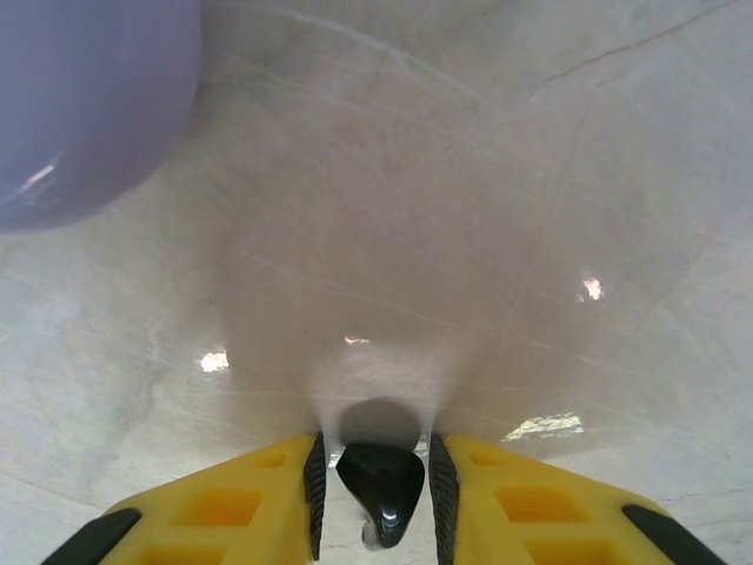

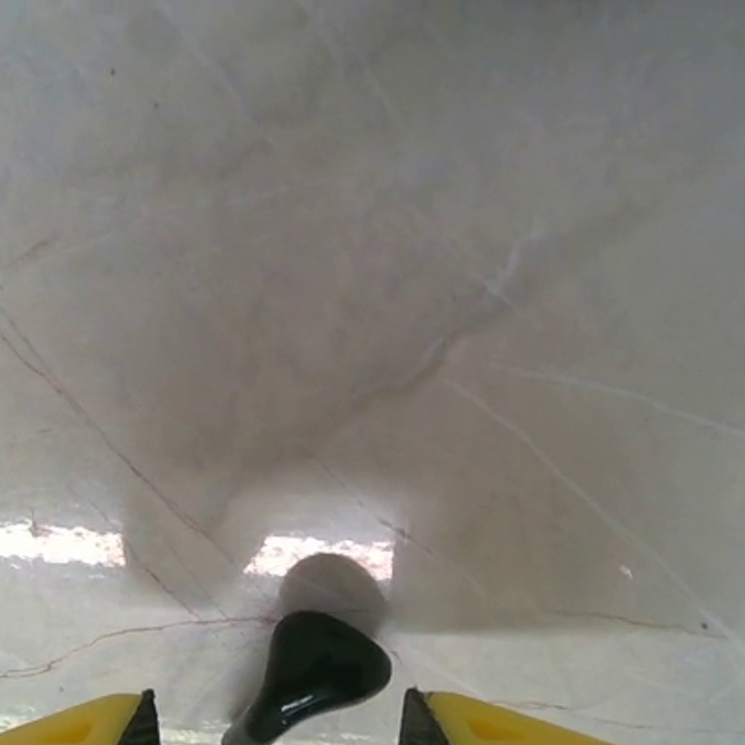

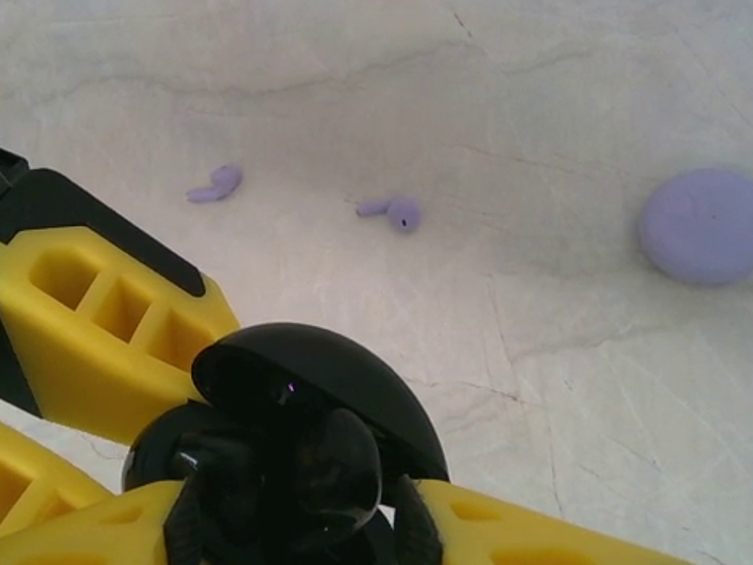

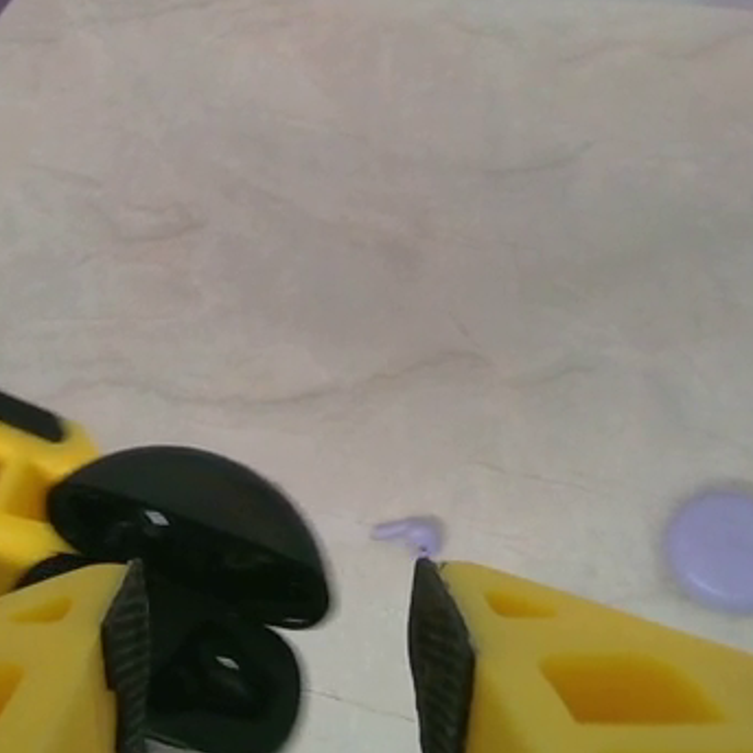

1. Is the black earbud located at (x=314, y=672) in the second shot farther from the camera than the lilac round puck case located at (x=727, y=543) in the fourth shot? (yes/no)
No.
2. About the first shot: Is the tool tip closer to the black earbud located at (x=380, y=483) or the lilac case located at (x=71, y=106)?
The black earbud.
